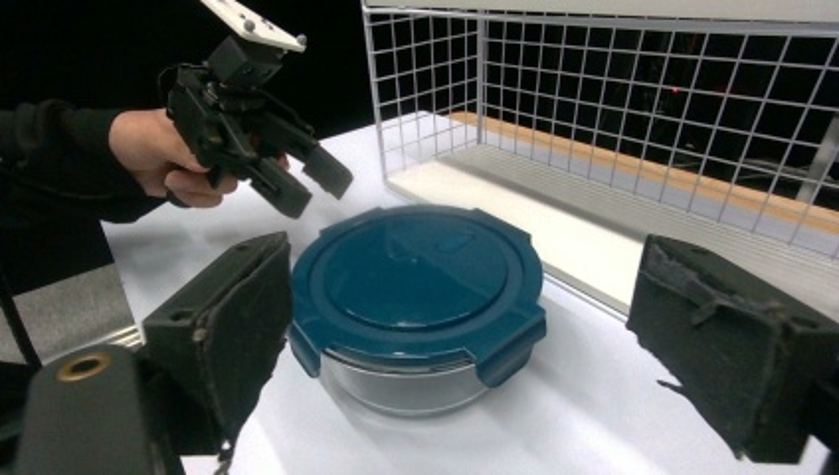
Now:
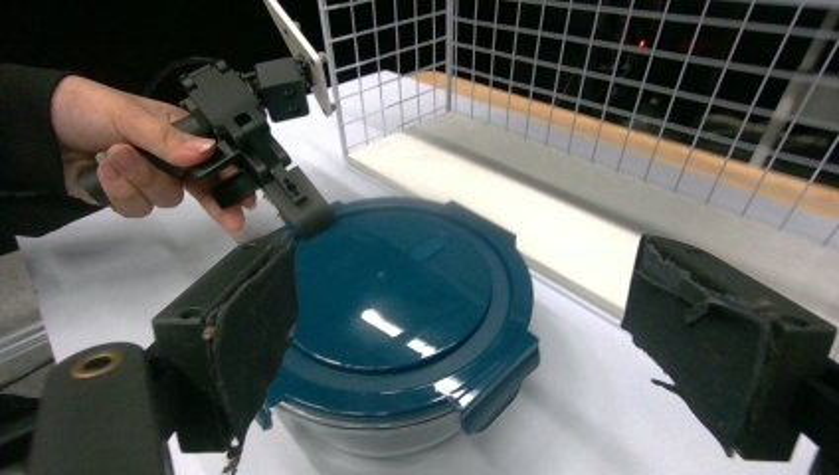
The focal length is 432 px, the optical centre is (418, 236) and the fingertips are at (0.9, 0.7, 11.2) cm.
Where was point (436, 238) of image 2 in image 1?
[461, 235]
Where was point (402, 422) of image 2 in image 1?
[426, 368]
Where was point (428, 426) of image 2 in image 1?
[448, 375]
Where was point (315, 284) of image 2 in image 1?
[357, 265]
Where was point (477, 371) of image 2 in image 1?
[490, 332]
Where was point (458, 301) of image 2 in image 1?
[476, 282]
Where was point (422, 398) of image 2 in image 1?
[441, 349]
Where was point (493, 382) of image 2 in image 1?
[504, 342]
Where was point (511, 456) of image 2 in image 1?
[523, 422]
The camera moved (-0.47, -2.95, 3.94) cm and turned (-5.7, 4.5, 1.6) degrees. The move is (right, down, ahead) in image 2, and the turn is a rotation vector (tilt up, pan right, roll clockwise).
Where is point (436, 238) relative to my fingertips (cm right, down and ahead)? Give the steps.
In image 1: (461, 235)
Lens distortion: small
Without the rotation = (461, 235) rotated by (5.7, -4.5, -1.6) degrees = (426, 191)
Shift in y = 191 - 238 = -47 px
Pixels from centre = 191 - 236 = -45 px
Depth = (focal length * move down - pixels from centre * move ahead) / shift = (432 * (-2.95) - (-45) * 3.94) / (-47) = (-1274.4 - (-177.3)) / (-47) = -1097.1 / (-47) = 23.3 cm
Right of the camera = (x - centre x) * depth / focal length = (436 - 418) * 23.3 / 432 = 1.0 cm
Down from the camera = (y - centre y) * depth / focal length = (238 - 236) * 23.3 / 432 = 0.1 cm
Offset = (right, down, depth) - fingertips = (1.0, 0.1, 23.3) - (0.9, 0.7, 11.2) = (0.1, -0.6, 12.1) cm
Between the fingers? no
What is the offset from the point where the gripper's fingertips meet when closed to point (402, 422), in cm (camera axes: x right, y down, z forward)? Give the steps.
In image 1: (426, 368)
Lens distortion: small
Without the rotation = (426, 368) rotated by (5.7, -4.5, -1.6) degrees = (395, 323)
Shift in y = 323 - 422 = -99 px
Pixels from centre = 323 - 236 = 87 px
Depth = (focal length * move down - pixels from centre * move ahead) / shift = (432 * (-2.95) - 87 * 3.94) / (-99) = (-1274.4 - 342.78) / (-99) = -1617.18 / (-99) = 16.3 cm
Right of the camera = (x - centre x) * depth / focal length = (402 - 418) * 16.3 / 432 = -0.6 cm
Down from the camera = (y - centre y) * depth / focal length = (422 - 236) * 16.3 / 432 = 7.0 cm
Offset = (right, down, depth) - fingertips = (-0.6, 7.0, 16.3) - (0.9, 0.7, 11.2) = (-1.5, 6.3, 5.1) cm
Between the fingers? no
